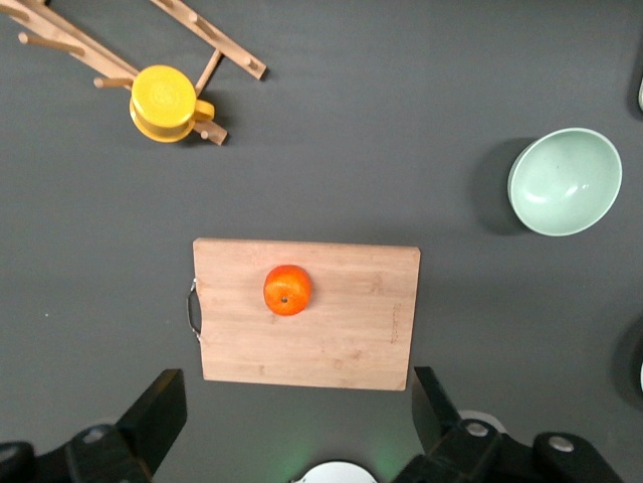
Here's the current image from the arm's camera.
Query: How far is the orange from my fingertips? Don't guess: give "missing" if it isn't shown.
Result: Roughly 0.364 meters
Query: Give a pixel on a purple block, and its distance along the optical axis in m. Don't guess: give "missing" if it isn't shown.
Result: missing
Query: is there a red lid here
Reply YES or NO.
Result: NO
